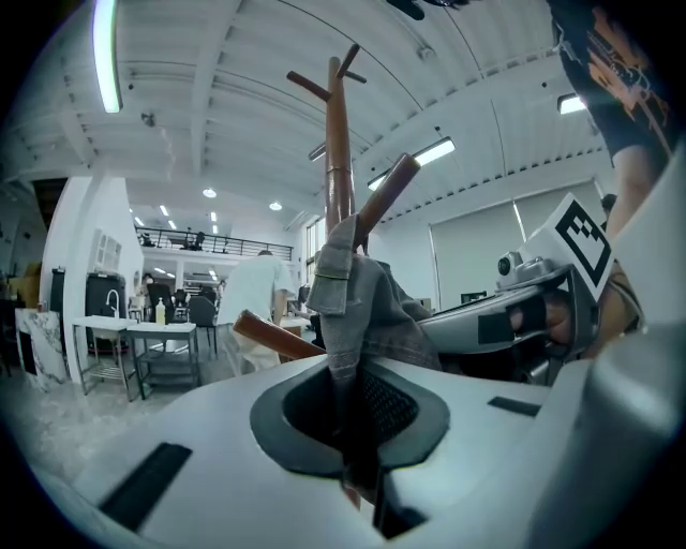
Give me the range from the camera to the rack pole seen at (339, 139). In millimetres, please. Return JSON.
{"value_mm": 172}

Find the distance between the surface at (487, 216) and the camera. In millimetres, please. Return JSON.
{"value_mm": 2454}

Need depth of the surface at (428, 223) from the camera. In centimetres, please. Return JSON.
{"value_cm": 321.7}

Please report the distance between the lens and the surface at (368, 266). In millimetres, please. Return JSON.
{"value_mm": 105}

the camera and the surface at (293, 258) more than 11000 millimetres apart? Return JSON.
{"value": false}

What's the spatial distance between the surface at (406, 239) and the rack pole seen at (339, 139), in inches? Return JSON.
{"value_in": 149.8}

